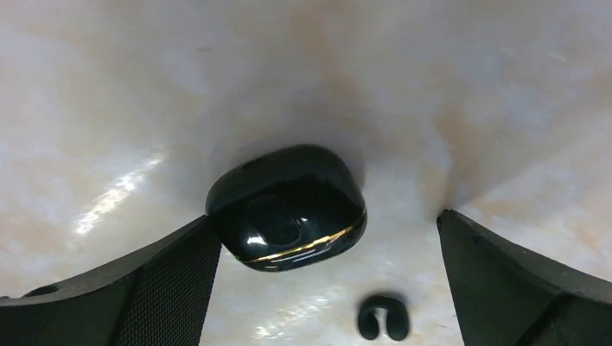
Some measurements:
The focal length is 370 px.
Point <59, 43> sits 4.6in from the camera.
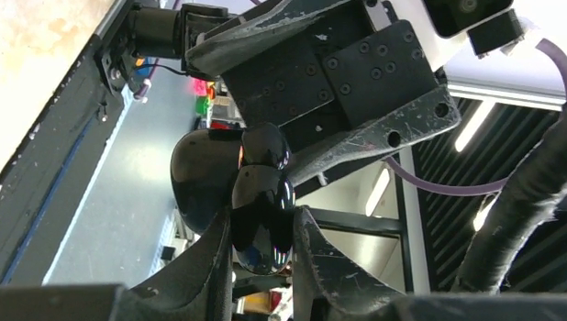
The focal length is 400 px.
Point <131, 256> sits 24.7in from the camera.
